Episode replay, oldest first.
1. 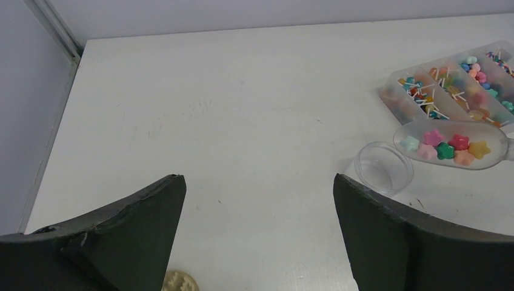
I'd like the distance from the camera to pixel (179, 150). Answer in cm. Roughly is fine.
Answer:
46
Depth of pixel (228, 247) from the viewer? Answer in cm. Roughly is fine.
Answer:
38
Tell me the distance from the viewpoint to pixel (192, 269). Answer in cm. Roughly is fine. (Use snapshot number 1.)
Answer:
36
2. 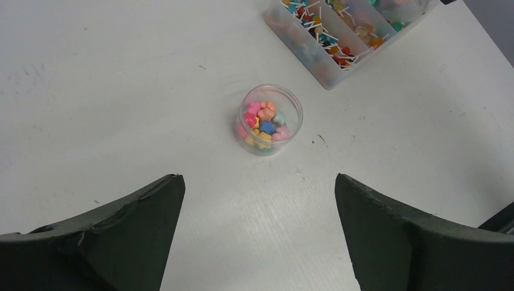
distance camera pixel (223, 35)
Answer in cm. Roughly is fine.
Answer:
43
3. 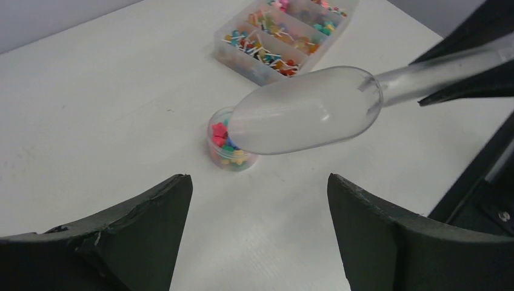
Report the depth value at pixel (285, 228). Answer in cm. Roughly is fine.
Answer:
38
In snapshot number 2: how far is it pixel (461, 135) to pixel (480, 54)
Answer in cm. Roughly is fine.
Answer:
21
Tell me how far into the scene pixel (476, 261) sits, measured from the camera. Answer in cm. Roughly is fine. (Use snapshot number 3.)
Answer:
5
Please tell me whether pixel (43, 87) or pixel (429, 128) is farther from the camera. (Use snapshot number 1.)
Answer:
pixel (43, 87)
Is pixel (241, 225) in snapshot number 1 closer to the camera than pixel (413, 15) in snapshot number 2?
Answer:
yes
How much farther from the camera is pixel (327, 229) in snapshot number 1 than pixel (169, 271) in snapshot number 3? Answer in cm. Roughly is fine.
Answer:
28
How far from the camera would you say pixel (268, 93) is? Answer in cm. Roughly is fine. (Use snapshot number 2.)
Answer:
37
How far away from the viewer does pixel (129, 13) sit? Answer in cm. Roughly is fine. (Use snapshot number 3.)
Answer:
56
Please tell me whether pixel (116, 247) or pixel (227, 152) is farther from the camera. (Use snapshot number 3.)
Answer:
pixel (227, 152)
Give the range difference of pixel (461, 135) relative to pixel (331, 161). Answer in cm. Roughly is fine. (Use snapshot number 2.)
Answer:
7
